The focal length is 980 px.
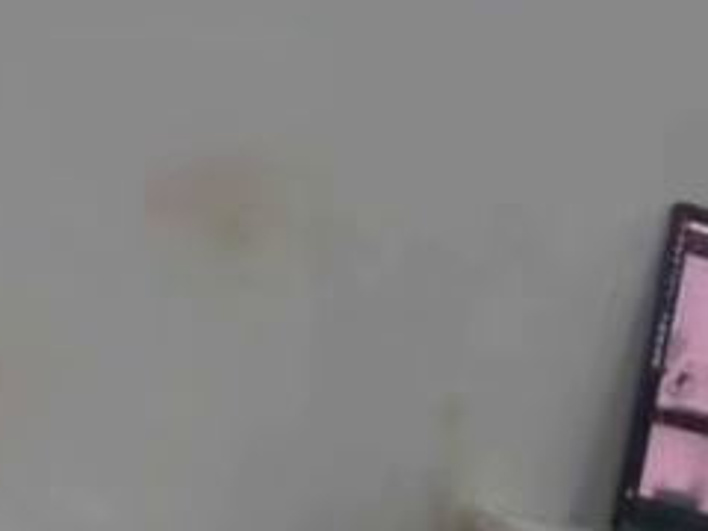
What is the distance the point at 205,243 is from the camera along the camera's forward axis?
0.699 meters

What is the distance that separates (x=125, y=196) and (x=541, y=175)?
0.311m

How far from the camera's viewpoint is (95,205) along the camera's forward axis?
0.675 meters

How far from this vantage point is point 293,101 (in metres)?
0.719

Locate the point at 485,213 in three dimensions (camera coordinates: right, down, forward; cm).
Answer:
(9.2, -3.6, 76.5)

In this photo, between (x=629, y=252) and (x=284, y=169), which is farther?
(x=629, y=252)

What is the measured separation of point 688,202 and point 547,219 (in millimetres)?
115

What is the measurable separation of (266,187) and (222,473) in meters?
0.211

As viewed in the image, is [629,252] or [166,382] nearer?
[166,382]

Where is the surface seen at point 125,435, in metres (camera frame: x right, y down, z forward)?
(-0.164, 0.121, 0.682)

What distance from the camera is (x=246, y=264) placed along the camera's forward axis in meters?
0.709

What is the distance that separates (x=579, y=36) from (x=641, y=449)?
0.307 meters

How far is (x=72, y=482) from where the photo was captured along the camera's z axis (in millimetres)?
669

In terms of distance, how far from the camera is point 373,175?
737 mm

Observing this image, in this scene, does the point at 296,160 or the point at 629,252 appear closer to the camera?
the point at 296,160

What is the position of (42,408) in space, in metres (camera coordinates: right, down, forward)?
(-0.221, 0.100, 0.663)

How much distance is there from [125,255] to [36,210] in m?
0.069

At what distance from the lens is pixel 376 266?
2.424ft

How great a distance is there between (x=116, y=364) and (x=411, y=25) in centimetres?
32.3

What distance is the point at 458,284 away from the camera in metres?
0.758

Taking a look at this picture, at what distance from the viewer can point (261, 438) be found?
71.2 centimetres
